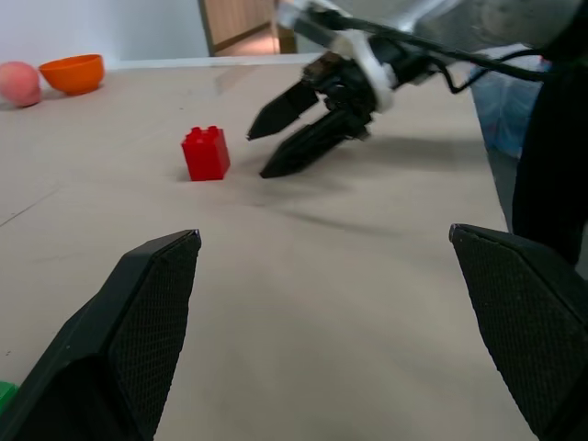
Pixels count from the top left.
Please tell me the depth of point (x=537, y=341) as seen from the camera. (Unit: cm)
Point (x=537, y=341) sits about 6.6 cm away.

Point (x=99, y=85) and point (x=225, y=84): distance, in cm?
Roughly 28.9 cm.

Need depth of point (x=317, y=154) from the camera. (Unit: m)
It's about 0.307 m away.

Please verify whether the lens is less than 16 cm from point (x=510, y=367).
Yep

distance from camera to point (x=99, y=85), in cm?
Point (x=99, y=85) sits about 70.6 cm away.

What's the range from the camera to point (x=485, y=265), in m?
Close to 0.084 m.

